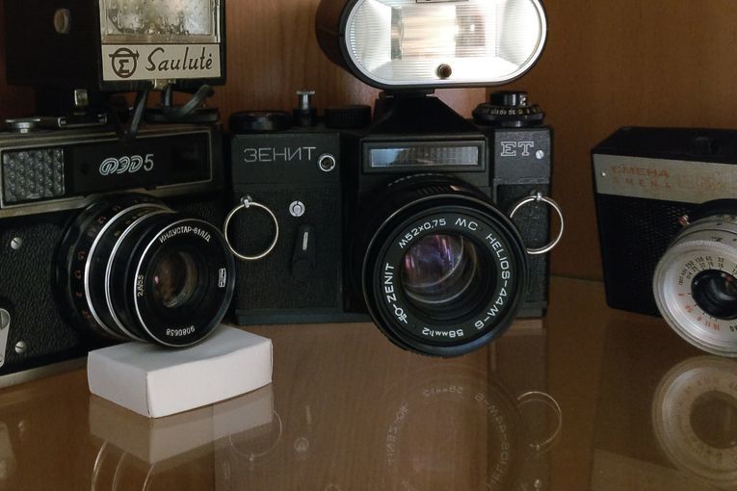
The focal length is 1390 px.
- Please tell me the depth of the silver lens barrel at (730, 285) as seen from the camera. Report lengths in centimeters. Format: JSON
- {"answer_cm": 50.1}
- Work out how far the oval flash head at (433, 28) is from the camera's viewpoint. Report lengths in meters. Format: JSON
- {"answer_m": 0.550}
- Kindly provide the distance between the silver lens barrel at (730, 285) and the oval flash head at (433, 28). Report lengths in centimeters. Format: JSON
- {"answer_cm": 14.7}
